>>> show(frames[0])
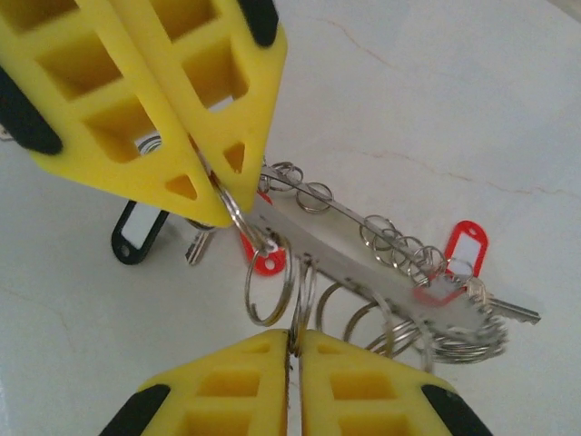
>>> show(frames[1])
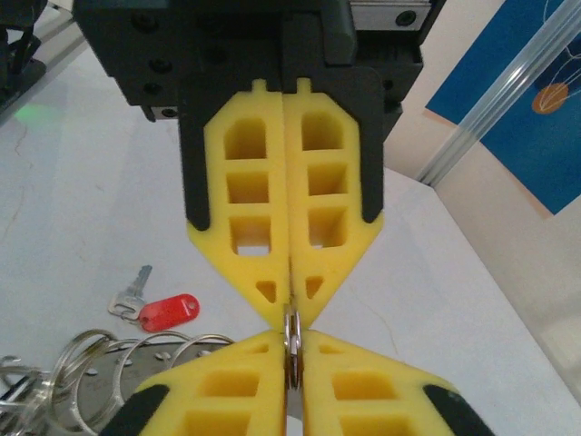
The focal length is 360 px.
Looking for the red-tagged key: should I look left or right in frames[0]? right
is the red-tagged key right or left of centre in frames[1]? left
